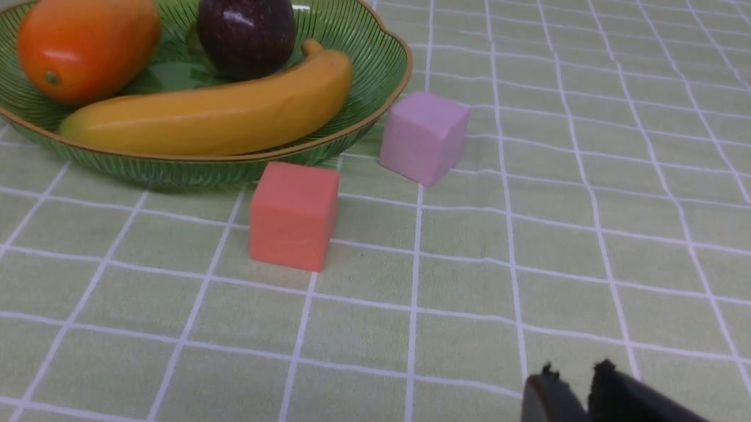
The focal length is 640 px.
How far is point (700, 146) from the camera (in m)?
0.407
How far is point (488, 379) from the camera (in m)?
0.261
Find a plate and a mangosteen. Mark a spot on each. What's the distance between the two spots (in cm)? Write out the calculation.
Plate: at (199, 165), depth ≈ 30.7 cm
Mangosteen: at (245, 32), depth ≈ 37.5 cm
Offset across the image ≈ 8.9 cm
Depth offset = 37.5 - 30.7 = 6.8 cm
Distance = sqrt(offset across the image^2 + depth offset^2) = sqrt(8.9^2 + 6.8^2) = 11.2 cm
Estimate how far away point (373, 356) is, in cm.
26.6
